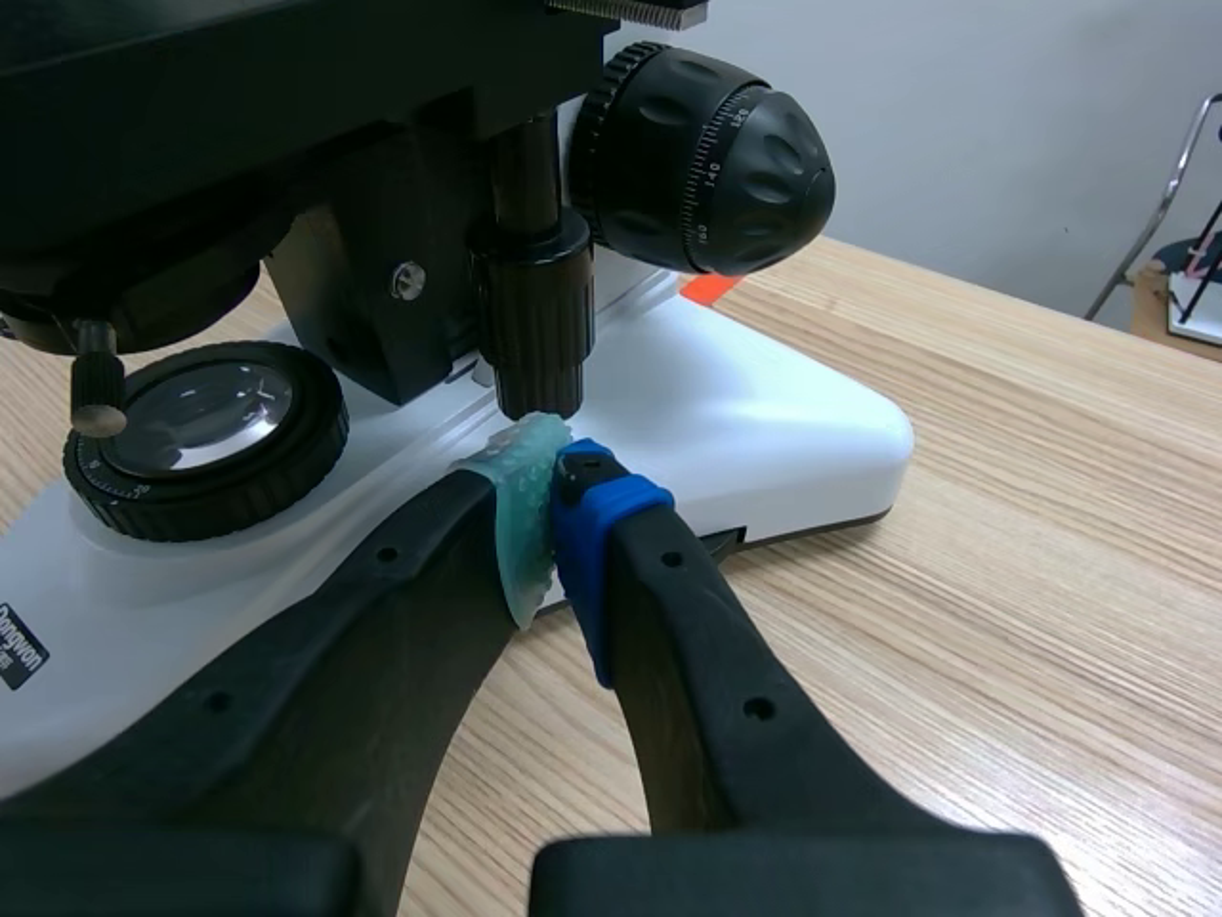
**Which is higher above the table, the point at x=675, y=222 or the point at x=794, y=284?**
The point at x=675, y=222 is higher.

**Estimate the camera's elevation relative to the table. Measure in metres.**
It's 0.207 m up.

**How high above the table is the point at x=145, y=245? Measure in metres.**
Its height is 0.154 m.

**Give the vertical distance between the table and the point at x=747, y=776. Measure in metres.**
Its height is 0.147 m.

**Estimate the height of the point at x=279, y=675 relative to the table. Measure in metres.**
Its height is 0.144 m.

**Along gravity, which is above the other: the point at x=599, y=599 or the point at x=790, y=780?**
It's the point at x=790, y=780.

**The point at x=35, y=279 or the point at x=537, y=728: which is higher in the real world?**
The point at x=35, y=279 is higher.

